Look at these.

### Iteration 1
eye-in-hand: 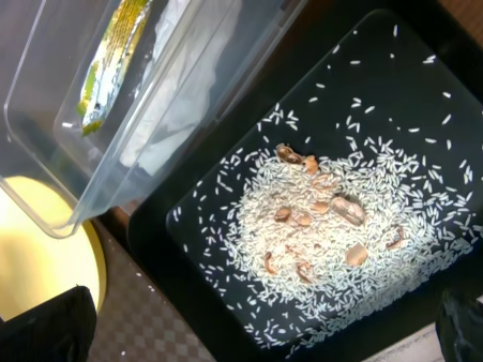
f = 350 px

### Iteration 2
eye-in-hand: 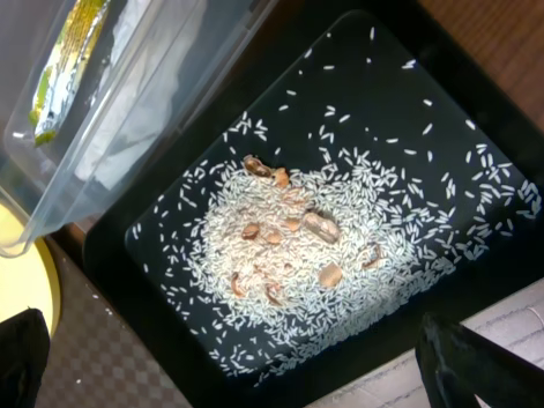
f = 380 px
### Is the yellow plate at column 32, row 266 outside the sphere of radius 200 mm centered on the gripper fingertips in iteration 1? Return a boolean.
true

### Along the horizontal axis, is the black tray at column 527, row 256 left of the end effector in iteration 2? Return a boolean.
false

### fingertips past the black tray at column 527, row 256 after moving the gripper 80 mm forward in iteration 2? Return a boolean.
false

